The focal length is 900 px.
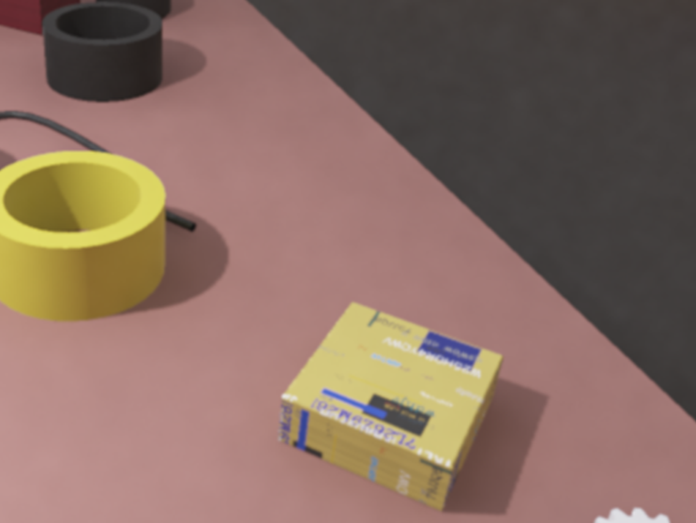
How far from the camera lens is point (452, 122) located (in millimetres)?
2237

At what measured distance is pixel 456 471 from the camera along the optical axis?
1.344ft

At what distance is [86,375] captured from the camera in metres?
0.44

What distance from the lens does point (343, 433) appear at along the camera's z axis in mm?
402

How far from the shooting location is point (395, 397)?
415mm
